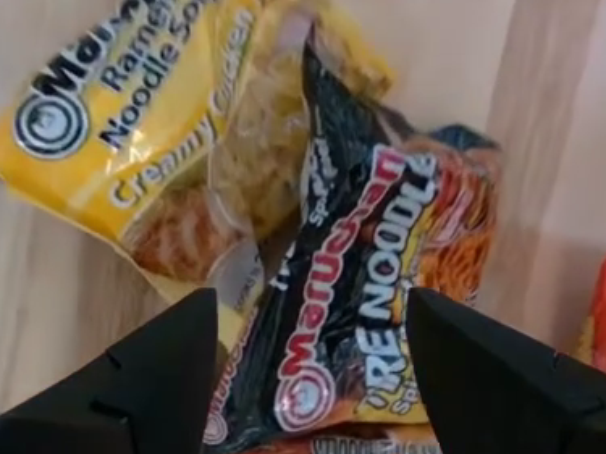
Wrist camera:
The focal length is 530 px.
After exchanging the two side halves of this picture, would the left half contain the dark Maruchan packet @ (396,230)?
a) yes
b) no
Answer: a) yes
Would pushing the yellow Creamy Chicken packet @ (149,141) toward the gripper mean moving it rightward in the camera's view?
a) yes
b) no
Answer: a) yes
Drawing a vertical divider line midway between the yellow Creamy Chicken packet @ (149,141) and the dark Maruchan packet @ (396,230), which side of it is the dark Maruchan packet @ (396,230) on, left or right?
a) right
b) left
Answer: a) right
